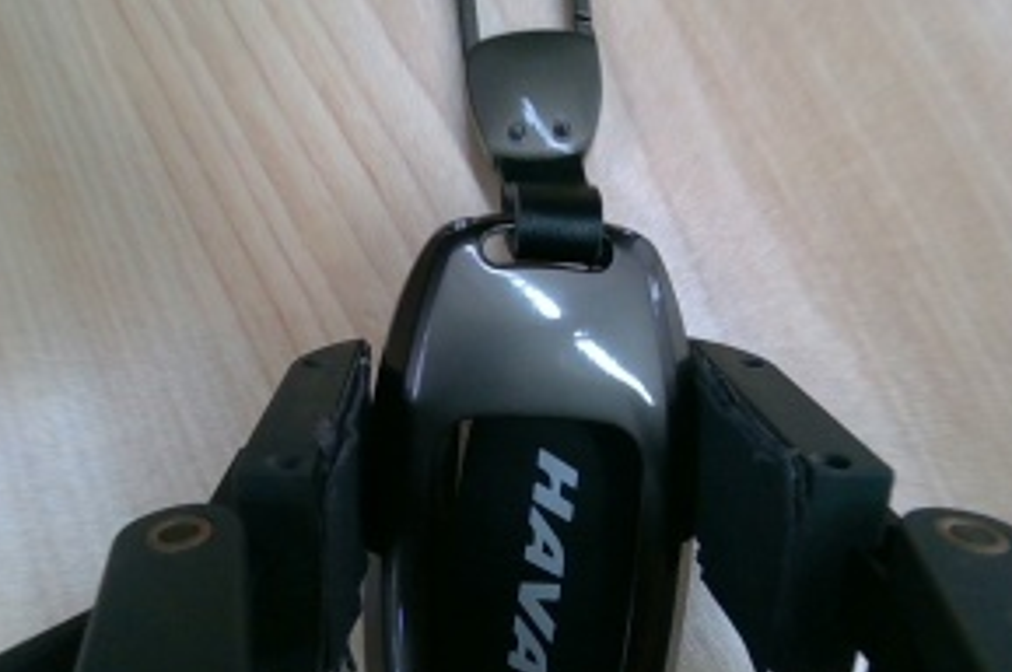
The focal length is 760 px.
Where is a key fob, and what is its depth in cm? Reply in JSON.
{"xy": [527, 523], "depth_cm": 8.4}
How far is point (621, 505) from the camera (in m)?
0.084
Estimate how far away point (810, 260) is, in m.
0.121
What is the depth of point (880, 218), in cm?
12.1
